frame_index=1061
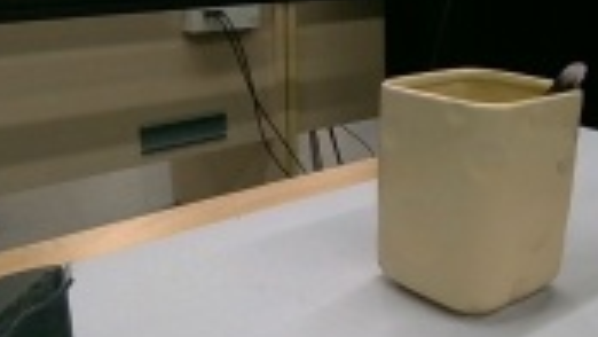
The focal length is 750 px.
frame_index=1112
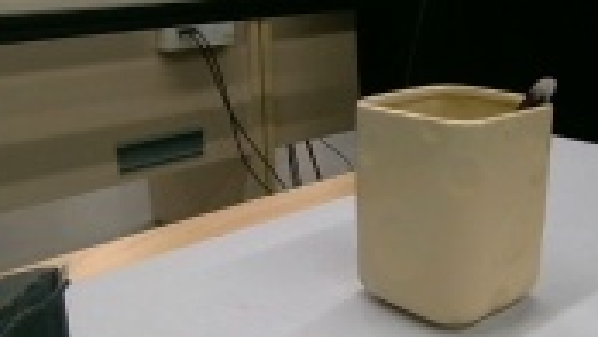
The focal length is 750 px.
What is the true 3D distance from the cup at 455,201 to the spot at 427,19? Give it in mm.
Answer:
1043 mm
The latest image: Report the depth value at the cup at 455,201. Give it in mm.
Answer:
347 mm
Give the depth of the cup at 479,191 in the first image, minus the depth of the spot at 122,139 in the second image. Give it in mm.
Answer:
-1256 mm
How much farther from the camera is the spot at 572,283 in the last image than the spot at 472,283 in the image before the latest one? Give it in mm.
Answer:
68 mm
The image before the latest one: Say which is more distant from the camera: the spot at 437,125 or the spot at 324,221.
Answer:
the spot at 324,221
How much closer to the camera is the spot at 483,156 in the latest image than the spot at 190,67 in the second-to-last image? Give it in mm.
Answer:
1278 mm
